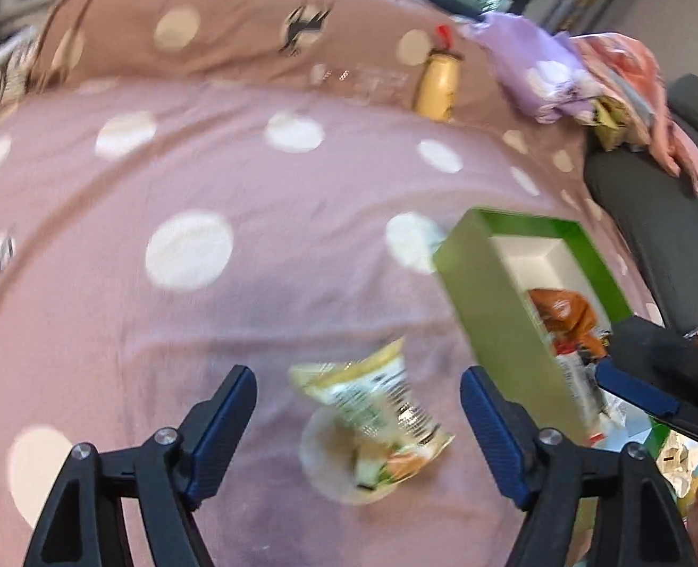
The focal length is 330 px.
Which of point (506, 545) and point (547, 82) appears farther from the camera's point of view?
point (547, 82)

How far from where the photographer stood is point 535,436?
6.9 centimetres

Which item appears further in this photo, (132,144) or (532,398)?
(132,144)

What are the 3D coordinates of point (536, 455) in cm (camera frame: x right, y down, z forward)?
(4.7, 4.4, 6.5)

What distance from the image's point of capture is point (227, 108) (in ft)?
1.06

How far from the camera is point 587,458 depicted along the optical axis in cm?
5.9

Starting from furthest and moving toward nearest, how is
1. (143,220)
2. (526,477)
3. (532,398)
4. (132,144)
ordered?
(132,144)
(143,220)
(532,398)
(526,477)

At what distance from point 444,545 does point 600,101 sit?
86.3cm

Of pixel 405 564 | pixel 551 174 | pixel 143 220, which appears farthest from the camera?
pixel 551 174

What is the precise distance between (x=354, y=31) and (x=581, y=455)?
57.7cm

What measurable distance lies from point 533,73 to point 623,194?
0.43 m

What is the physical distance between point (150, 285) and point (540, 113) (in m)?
0.69

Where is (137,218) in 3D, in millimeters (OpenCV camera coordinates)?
(-168, -51, 215)

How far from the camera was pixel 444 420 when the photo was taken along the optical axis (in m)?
0.21

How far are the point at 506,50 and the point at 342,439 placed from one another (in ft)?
2.25

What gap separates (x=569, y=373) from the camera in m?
0.21

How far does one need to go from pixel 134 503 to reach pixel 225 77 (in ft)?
1.69

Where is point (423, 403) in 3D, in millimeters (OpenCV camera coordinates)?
(51, 83, 210)

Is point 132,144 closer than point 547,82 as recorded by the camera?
Yes

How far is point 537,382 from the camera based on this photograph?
0.19 metres

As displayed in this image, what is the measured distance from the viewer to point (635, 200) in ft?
1.92

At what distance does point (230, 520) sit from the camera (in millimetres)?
133

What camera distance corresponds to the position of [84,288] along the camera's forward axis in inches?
6.75
